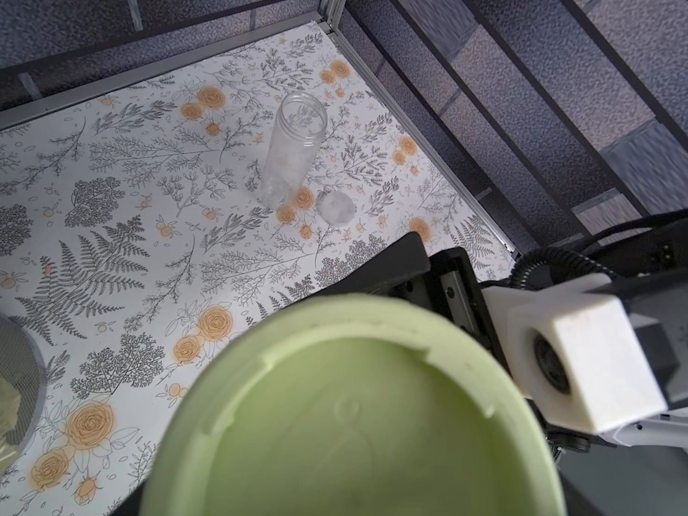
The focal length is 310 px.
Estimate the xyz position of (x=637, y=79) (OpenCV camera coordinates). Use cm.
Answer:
(41.1, -23.4, 42.4)

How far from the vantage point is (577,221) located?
23.05 inches

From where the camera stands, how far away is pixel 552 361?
0.094 m

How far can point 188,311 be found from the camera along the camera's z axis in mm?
391

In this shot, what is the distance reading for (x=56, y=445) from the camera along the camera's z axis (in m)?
0.312

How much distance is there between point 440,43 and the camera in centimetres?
57.8

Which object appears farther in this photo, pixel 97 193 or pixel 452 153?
pixel 452 153

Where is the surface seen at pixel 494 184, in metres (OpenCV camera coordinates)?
(0.324, -0.148, 0.660)

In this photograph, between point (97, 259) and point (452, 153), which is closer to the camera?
point (97, 259)

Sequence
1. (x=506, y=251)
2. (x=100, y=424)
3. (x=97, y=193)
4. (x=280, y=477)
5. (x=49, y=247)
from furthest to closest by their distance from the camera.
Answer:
1. (x=506, y=251)
2. (x=97, y=193)
3. (x=49, y=247)
4. (x=100, y=424)
5. (x=280, y=477)

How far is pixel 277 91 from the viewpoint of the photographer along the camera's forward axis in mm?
544

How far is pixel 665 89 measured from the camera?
41.2 centimetres

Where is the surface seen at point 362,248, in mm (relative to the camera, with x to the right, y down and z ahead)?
(32, -15, 511)

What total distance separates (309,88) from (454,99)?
0.290m

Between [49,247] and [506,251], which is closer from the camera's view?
[49,247]

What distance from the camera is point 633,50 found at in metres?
0.411

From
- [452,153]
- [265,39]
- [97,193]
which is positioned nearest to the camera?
[97,193]

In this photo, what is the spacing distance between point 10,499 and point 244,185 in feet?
1.272

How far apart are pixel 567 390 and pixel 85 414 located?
42.3cm

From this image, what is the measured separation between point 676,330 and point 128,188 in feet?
1.652

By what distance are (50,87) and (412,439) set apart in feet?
1.963

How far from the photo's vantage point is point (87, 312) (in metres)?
0.353

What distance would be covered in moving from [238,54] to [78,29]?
0.217m
